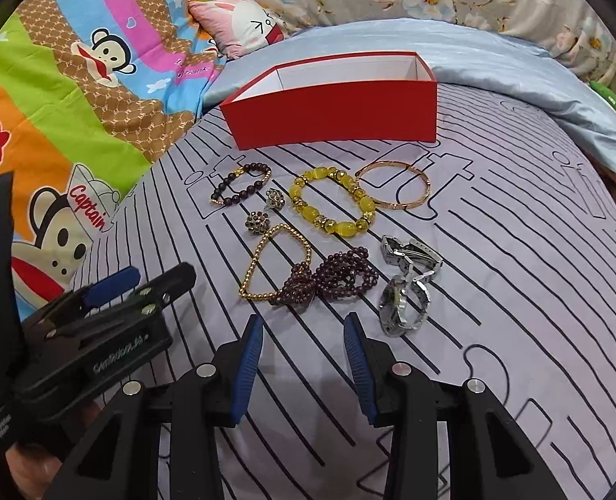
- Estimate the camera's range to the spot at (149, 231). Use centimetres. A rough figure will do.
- 24 centimetres
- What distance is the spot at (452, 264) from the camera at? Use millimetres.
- 142 millimetres
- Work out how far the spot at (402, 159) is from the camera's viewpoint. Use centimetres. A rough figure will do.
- 21 centimetres
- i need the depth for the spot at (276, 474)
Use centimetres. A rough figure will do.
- 9 centimetres
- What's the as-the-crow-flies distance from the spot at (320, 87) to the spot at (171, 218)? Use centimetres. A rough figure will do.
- 20 centimetres
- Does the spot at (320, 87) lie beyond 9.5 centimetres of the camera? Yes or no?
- yes
